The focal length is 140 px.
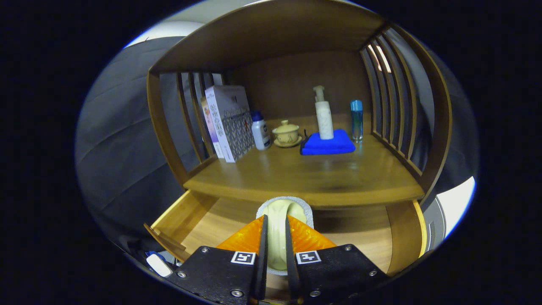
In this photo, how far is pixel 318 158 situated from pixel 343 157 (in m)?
0.059

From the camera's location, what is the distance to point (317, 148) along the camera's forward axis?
0.333 meters

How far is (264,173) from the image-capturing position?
295mm

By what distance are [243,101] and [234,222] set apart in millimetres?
412

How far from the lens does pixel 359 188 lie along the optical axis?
189 millimetres

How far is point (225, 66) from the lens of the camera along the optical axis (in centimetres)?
37.2

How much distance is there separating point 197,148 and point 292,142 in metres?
0.283

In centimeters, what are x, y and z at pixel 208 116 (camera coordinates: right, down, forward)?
(-20.7, -14.7, 37.4)

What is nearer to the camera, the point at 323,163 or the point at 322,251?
the point at 322,251

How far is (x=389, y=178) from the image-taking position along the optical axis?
182 millimetres

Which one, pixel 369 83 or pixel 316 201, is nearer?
pixel 316 201

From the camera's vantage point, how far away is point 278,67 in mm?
393

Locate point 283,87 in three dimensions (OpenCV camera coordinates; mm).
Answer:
(29, -287, 430)

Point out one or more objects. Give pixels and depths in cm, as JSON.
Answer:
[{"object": "folded blue cloth", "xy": [327, 143], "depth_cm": 33.7}, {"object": "white pump bottle", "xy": [324, 115], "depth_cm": 35.9}, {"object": "slim blue bottle", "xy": [356, 120], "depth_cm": 32.9}, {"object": "countertop", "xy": [305, 178], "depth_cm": 25.2}, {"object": "drawer", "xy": [199, 220], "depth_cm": 30.9}, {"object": "blue cap", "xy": [257, 116], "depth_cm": 38.6}]

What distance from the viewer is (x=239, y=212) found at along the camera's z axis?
32.9 cm

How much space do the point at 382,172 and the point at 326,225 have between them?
0.165m

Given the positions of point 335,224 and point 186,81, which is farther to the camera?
point 186,81

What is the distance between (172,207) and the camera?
24.7 cm
